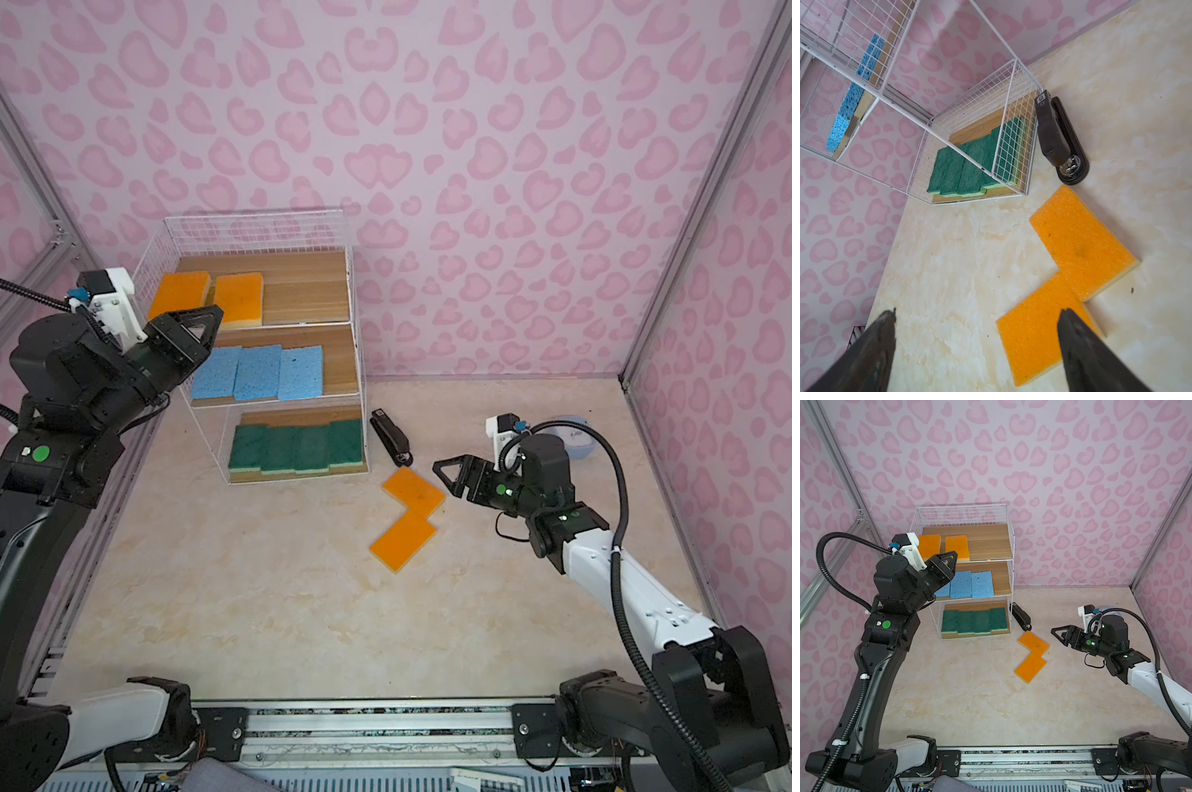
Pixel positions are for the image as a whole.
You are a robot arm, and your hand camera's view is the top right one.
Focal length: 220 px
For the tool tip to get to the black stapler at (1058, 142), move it 10.3 cm to the right, 2.3 cm up and 20.1 cm forward.
